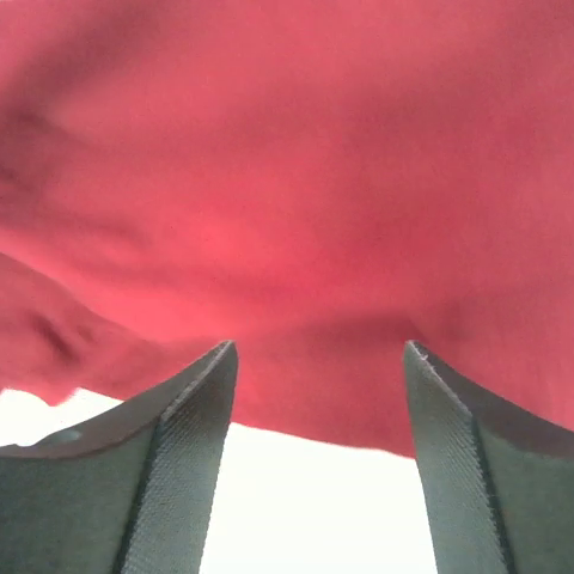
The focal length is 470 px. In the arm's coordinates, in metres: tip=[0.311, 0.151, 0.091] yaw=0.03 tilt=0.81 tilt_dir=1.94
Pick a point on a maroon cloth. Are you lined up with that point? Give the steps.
Maroon cloth: at (313, 182)
Spot straight below the gripper: (375, 313)
Gap right in the image ≈ -0.030 m
Gap up in the image ≈ 0.062 m
Image right, in the arm's axes = (cos(yaw), sin(yaw)) = (cos(0.03), sin(0.03)) = (1.000, 0.030)
Image up, in the arm's axes = (-sin(yaw), cos(yaw)) = (-0.030, 1.000)
Move = gap right × image right + gap up × image up = -0.030 × (1.000, 0.030) + 0.062 × (-0.030, 1.000) = (-0.032, 0.061) m
Goal = tip + move = (0.311, 0.151) + (-0.032, 0.061) = (0.279, 0.212) m
Length of the move = √((-0.032)² + 0.061²) = 0.069 m
Lined up (within 0.02 m)? 0.069 ≥ 0.02, so no
